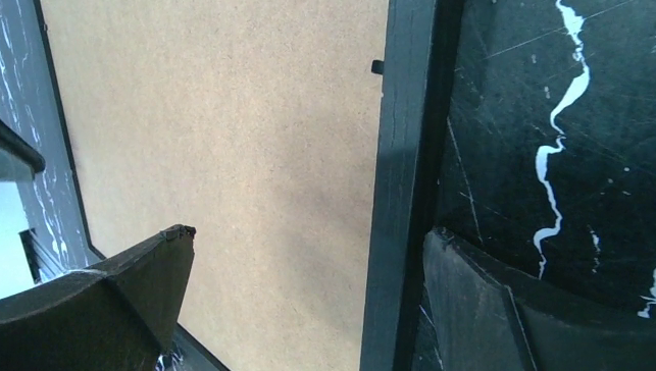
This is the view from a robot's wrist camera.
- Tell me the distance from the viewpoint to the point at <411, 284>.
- Somewhere near 6.4 inches.
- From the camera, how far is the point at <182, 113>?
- Depth: 9.7 inches.
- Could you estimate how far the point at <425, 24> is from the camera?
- Somewhere near 5.1 inches.
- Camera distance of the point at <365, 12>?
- About 5.7 inches from the camera.
